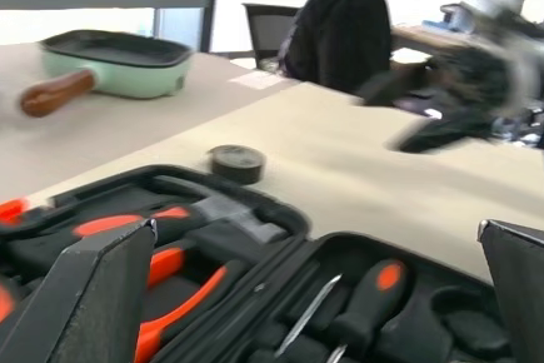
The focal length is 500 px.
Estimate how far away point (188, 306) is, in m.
0.237
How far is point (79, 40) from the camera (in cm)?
67.6
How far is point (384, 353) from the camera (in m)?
0.249
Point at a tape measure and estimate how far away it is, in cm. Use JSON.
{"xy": [236, 163], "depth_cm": 44.5}
